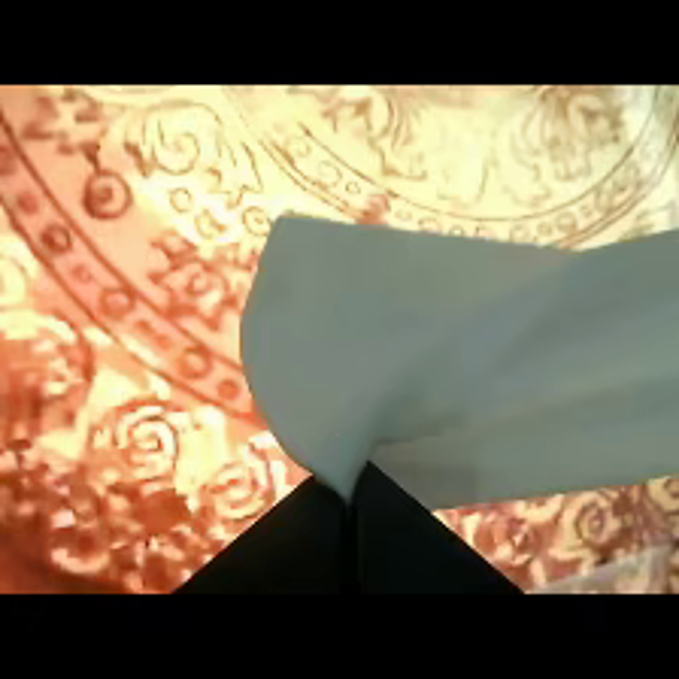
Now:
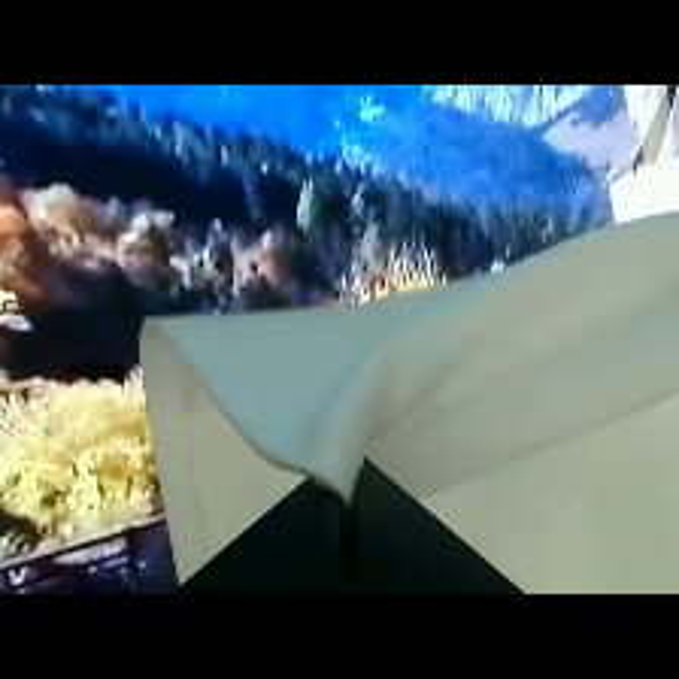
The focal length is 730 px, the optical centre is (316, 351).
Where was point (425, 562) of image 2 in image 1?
on the gripper
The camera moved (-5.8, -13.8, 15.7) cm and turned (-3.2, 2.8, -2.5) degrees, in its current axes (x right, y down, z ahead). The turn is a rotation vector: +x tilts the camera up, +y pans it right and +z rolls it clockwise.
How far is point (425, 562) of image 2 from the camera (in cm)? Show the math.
Match in image 1: it moves with the camera, so can't triangulate
Estimated depth ≈ 11.7 cm
